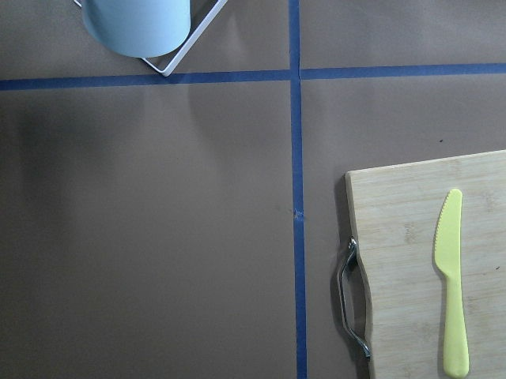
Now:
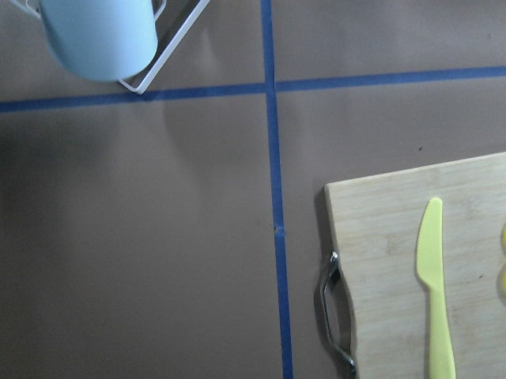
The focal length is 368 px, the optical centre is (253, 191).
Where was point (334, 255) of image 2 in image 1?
[353, 242]
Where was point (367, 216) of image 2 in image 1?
[387, 204]
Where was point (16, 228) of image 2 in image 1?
[38, 205]
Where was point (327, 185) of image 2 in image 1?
[348, 172]
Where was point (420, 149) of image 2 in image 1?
[441, 141]
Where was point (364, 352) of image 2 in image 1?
[379, 338]
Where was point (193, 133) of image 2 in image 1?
[217, 117]
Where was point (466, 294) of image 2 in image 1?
[481, 285]
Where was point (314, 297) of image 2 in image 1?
[331, 283]
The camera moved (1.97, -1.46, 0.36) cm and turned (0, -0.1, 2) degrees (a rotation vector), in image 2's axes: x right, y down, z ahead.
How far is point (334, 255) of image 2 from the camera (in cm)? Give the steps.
In image 1: (353, 242)
Lens distortion: small
Corrected for the turn = (353, 242) rotated by (0, 0.1, -2) degrees = (355, 238)
Shift in x = 355 - 334 = 21 px
Pixels from centre = 355 - 253 = 102 px
Depth = (focal length * move right - pixels from centre * move ahead) / shift = (368 * 1.97 - 102 * 0.36) / 21 = (724.96 - 36.72) / 21 = 688.24 / 21 = 32.8 cm
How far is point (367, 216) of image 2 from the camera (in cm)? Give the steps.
In image 1: (387, 204)
Lens distortion: small
Corrected for the turn = (387, 204) rotated by (0, 0.1, -2) degrees = (388, 199)
Shift in x = 388 - 367 = 21 px
Pixels from centre = 388 - 253 = 135 px
Depth = (focal length * move right - pixels from centre * move ahead) / shift = (368 * 1.97 - 135 * 0.36) / 21 = (724.96 - 48.6) / 21 = 676.36 / 21 = 32.2 cm
